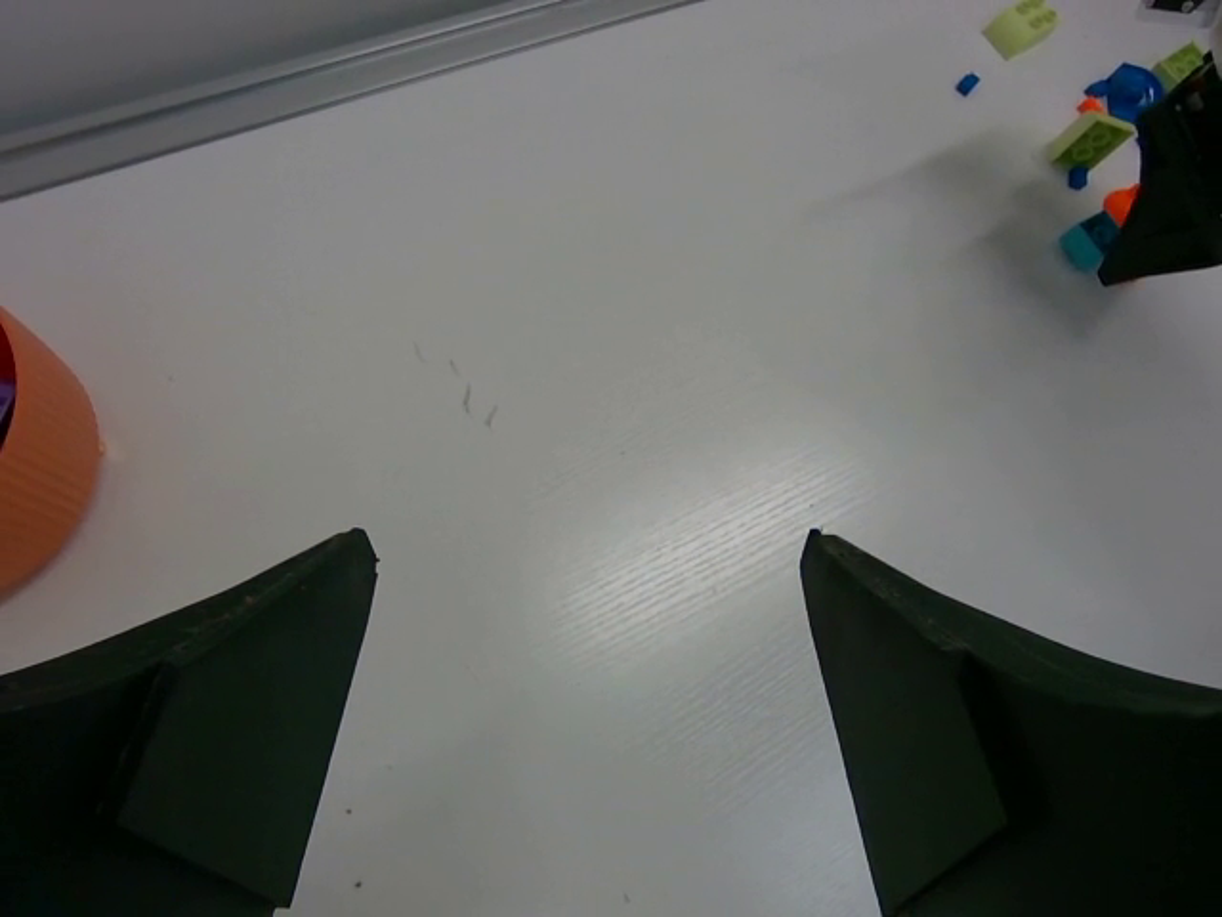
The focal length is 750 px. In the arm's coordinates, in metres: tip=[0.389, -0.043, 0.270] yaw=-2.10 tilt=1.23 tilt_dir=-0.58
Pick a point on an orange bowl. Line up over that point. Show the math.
Orange bowl: pixel (52, 447)
Where the gripper would land: (530, 668)
Error right in the picture ~ -0.212 m
Error up in the picture ~ 0.085 m
Picture right, in the arm's axes = (cos(yaw), sin(yaw)) = (cos(-2.10), sin(-2.10)) = (-0.505, -0.863)
Picture up, in the arm's axes = (-sin(yaw), cos(yaw)) = (0.863, -0.505)
Move = error right * picture right + error up * picture up = -0.212 * (-0.505, -0.863) + 0.085 * (0.863, -0.505) = (0.180, 0.140) m
Target = tip + move = (0.389, -0.043) + (0.180, 0.140) = (0.569, 0.097) m
Length of the move = sqrt(0.180**2 + 0.140**2) = 0.228 m
Lined up before the move (within 0.02 m)? 0.228 >= 0.02, so no
